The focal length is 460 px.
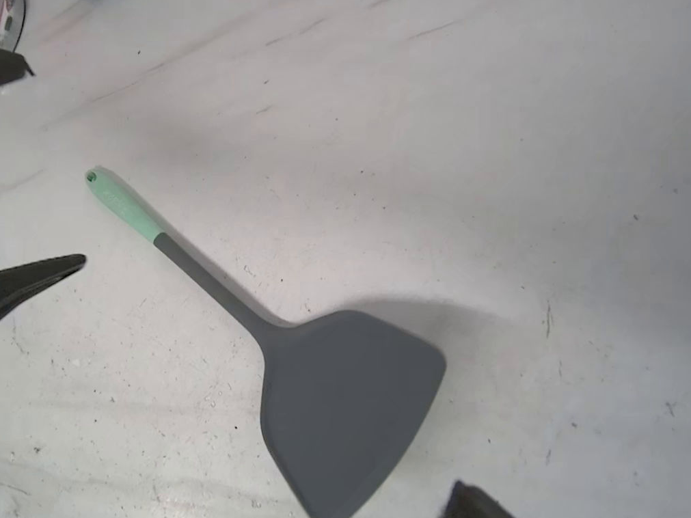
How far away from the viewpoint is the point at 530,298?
0.874ft

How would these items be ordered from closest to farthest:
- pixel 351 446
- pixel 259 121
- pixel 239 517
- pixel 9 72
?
pixel 9 72, pixel 351 446, pixel 239 517, pixel 259 121

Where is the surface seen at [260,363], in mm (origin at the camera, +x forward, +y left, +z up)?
(289, 55, -62)

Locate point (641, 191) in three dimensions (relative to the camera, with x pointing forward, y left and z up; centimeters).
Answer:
(26.8, -13.4, 3.0)

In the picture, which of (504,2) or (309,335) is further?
(504,2)

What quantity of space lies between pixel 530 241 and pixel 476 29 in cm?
12.8

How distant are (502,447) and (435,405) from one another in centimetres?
3.3

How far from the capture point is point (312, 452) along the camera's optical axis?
25.5 centimetres

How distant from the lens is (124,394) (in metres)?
0.306

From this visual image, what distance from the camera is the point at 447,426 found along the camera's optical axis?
0.260 meters

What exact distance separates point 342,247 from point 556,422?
133mm

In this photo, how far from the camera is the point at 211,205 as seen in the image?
327mm

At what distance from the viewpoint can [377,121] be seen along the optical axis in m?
0.311

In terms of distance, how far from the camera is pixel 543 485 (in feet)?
0.809

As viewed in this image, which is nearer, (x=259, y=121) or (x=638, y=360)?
(x=638, y=360)

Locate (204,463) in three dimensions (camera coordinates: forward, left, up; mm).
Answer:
(282, 91, -123)

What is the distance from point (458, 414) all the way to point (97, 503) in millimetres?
244

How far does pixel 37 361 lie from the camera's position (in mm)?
333

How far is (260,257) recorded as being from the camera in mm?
307

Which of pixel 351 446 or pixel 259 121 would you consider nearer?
pixel 351 446

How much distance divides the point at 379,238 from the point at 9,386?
0.325 m

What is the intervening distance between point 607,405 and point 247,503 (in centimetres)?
18.9

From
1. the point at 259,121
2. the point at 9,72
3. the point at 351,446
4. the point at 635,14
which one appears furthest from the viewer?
the point at 259,121
